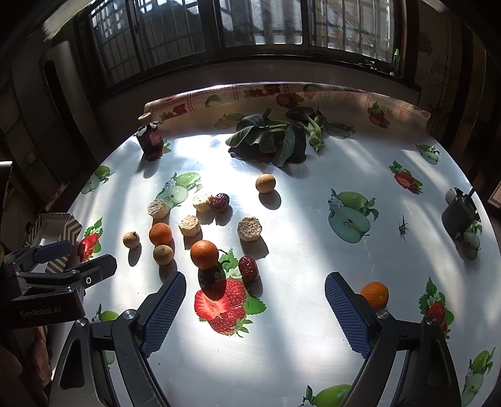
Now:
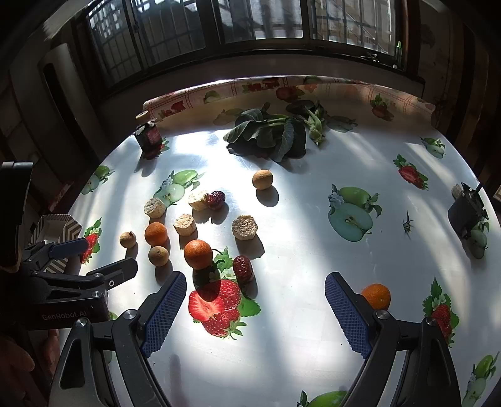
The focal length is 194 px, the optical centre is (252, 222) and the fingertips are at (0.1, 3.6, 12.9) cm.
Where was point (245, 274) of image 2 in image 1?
[251, 273]
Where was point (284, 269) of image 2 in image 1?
[288, 269]
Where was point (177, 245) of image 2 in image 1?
[181, 245]
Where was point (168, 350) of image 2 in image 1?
[175, 350]
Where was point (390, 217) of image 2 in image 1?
[387, 220]
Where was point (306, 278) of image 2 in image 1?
[308, 277]
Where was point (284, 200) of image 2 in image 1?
[286, 203]
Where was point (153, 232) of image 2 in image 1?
[158, 232]
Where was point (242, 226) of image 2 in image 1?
[247, 228]
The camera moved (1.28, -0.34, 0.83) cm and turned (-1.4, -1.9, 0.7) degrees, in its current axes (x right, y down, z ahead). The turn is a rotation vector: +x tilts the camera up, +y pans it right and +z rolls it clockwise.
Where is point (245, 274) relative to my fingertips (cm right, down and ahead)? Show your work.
Same point in image 1: (251, 273)
Lens distortion: small
Corrected for the turn = (251, 273) rotated by (1.4, 1.9, -0.7) degrees = (258, 268)
Disparity in x = 258 - 245 = 13 px
Pixels from centre = 258 - 252 = 6 px
Depth = (focal length * move right - pixels from centre * move ahead) / disparity = (194 * 1.28 - 6 * 0.83) / 13 = (248.32 - 4.98) / 13 = 243.34 / 13 = 18.7 cm
Right of the camera = (x - centre x) * depth / focal length = (245 - 252) * 18.7 / 194 = -0.7 cm
Down from the camera = (y - centre y) * depth / focal length = (274 - 222) * 18.7 / 194 = 5.0 cm
From the fingertips = (right, down, depth) - fingertips = (-0.7, 5.0, 18.7) - (0.1, 3.6, 12.9) = (-0.8, 1.4, 5.8) cm
Between the fingers? no
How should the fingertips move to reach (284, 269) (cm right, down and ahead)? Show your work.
Same point in image 1: (288, 269)
Lens distortion: small
Corrected for the turn = (288, 269) rotated by (1.4, 1.9, -0.7) degrees = (295, 264)
Disparity in x = 295 - 284 = 11 px
Pixels from centre = 295 - 252 = 43 px
Depth = (focal length * move right - pixels from centre * move ahead) / disparity = (194 * 1.28 - 43 * 0.83) / 11 = (248.32 - 35.69) / 11 = 212.63 / 11 = 19.3 cm
Right of the camera ~ 3.4 cm
Down from the camera ~ 4.8 cm
From the fingertips = (right, down, depth) - fingertips = (3.4, 4.8, 19.3) - (0.1, 3.6, 12.9) = (3.3, 1.2, 6.4) cm
Between the fingers? no
